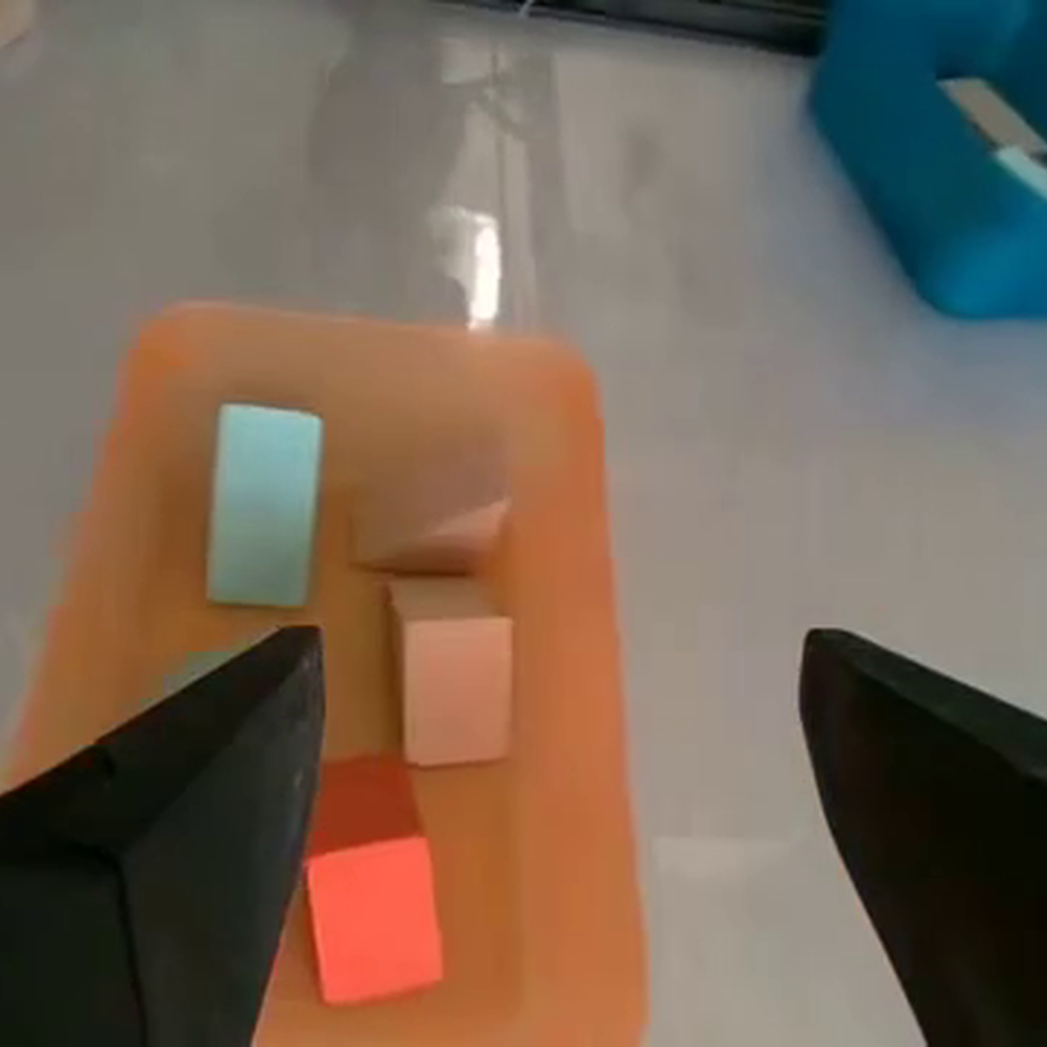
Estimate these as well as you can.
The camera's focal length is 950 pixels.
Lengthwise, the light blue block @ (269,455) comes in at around 5.7 cm.
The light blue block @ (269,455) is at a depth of 27.2 cm.
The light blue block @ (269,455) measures 2.9 cm across.
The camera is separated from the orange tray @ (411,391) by 27.6 cm.
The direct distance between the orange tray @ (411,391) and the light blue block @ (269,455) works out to 4.5 cm.
